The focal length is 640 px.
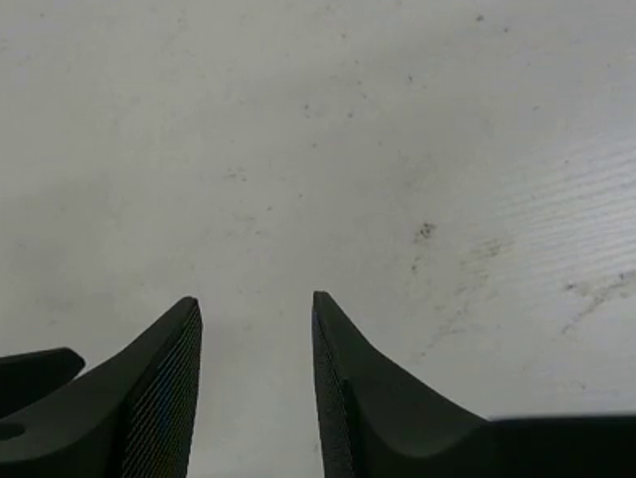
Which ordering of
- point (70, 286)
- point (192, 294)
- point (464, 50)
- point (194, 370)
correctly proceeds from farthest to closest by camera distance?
point (70, 286) > point (192, 294) > point (464, 50) > point (194, 370)

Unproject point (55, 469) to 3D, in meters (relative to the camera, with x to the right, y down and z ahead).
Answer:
(-0.025, 0.022, 0.060)

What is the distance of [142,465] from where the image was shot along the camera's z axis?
0.310 feet

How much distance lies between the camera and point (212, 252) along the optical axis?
35.4 cm

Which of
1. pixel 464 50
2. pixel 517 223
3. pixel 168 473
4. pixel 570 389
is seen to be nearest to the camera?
pixel 168 473

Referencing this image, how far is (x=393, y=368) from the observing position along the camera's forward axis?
0.324 feet

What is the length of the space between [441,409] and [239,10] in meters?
0.343

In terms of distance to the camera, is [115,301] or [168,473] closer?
[168,473]

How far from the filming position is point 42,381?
0.293 meters

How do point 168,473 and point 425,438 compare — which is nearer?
point 425,438

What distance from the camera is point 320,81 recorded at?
34.7cm

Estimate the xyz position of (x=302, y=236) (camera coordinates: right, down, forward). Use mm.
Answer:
(-8, -1, 333)

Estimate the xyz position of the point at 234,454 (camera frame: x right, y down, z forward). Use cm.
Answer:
(-4.3, 11.1, 32.5)

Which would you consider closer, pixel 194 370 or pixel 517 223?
pixel 194 370

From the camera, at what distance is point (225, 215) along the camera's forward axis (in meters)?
0.356

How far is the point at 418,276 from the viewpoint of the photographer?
0.304 m

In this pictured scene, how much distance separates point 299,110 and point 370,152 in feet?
0.166

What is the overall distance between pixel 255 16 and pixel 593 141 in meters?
0.202

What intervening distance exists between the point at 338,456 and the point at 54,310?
1.096ft

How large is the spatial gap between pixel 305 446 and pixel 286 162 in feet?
0.483

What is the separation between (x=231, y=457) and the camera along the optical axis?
0.326 metres

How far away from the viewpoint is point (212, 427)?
33.4 centimetres

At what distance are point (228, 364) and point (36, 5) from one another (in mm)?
320
